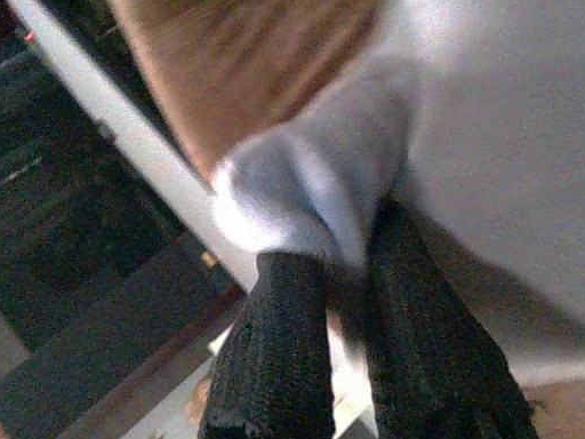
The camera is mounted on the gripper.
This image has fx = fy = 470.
true distance pixel (254, 396) to pixel (231, 399): 3 millimeters
estimated depth of pixel (231, 399): 62 millimeters
pixel (190, 73) distance from viewpoint: 487 millimeters
distance camera to pixel (213, 9): 455 millimeters
